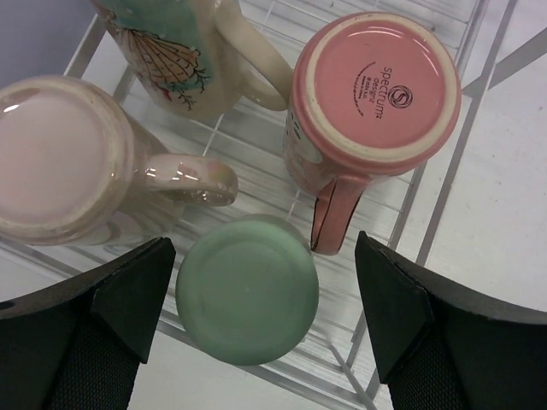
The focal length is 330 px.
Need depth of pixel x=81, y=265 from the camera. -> 301 millimeters
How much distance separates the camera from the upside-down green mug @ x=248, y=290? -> 141 millimeters
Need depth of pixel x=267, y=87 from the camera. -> 240 millimeters
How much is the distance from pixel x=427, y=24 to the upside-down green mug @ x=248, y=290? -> 344 millimeters
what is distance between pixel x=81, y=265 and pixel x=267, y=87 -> 230 millimeters
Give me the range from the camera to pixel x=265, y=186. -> 317 millimeters
